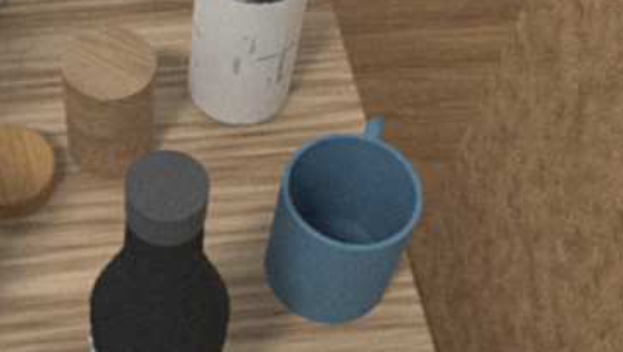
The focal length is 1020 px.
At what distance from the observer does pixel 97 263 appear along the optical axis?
1.934 feet

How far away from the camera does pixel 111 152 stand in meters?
0.599

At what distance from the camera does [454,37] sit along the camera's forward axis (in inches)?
79.13

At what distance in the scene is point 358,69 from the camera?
192.8 cm

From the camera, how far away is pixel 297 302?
0.581 m

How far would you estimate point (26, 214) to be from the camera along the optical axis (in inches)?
23.48

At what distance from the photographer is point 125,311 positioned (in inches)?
15.69

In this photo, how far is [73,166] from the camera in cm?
62.4
